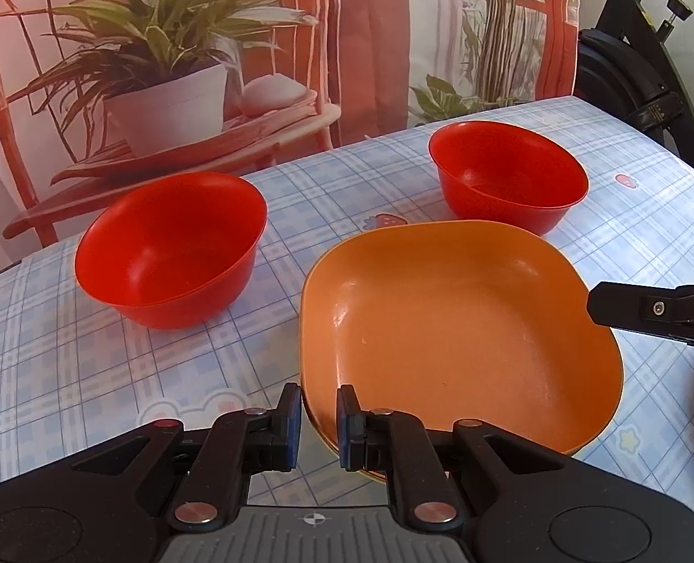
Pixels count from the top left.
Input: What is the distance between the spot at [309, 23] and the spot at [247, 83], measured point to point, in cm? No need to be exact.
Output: 11 centimeters
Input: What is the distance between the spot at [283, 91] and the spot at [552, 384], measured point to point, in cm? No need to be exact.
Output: 44 centimeters
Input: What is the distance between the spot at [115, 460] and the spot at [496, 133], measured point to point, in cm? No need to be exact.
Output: 32 centimeters
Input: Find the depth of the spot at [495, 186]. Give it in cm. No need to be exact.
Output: Looks like 31 centimeters.
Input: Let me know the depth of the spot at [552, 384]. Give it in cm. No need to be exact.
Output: Maybe 17 centimeters.
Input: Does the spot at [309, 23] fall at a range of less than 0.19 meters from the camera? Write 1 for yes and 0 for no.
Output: 0
